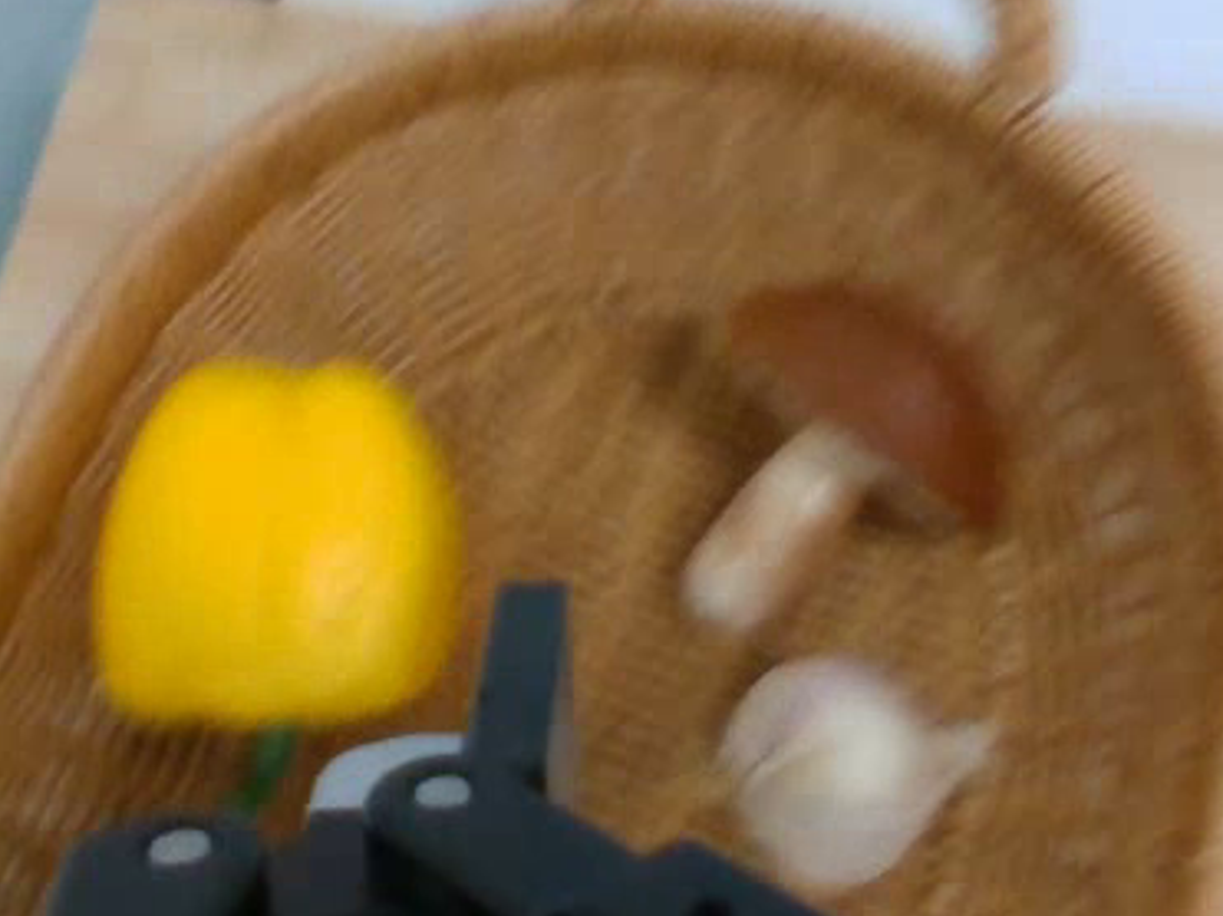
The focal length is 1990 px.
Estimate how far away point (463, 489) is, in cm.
48.2
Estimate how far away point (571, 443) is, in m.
0.486
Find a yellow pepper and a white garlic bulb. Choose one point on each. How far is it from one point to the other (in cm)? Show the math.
Yellow pepper: at (278, 538), depth ≈ 40.3 cm
White garlic bulb: at (835, 762), depth ≈ 41.0 cm
Difference across the image ≈ 12.2 cm
Depth difference = 41.0 − 40.3 = 0.7 cm
Distance = √(difference across the image² + depth difference²) = √(12.2² + 0.7²) = 12.2 cm
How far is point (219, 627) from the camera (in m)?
0.398
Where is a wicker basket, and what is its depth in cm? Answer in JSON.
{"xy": [522, 219], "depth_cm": 48.7}
